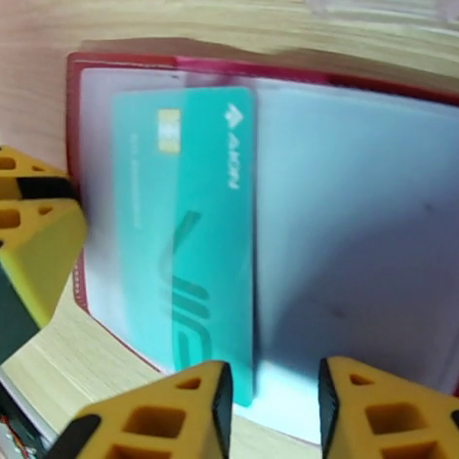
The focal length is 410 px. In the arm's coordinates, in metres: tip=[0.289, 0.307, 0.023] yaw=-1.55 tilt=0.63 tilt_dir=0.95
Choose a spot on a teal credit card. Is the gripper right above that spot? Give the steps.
Teal credit card: pixel (188, 236)
Where the gripper would land: (292, 363)
Error right in the image ≈ -0.029 m
Error up in the image ≈ 0.031 m
Image right, in the arm's axes = (cos(yaw), sin(yaw)) = (cos(-1.55), sin(-1.55)) = (0.021, -1.000)
Image up, in the arm's axes = (-sin(yaw), cos(yaw)) = (1.000, 0.021)
Move = error right · image right + error up · image up = -0.029 · (0.021, -1.000) + 0.031 · (1.000, 0.021) = (0.030, 0.030) m
New position = tip + move = (0.289, 0.307) + (0.030, 0.030) = (0.319, 0.337) m
Distance to move = √(0.030² + 0.030²) = 0.042 m
Lined up (within 0.02 m)? 0.042 ≥ 0.02, so no
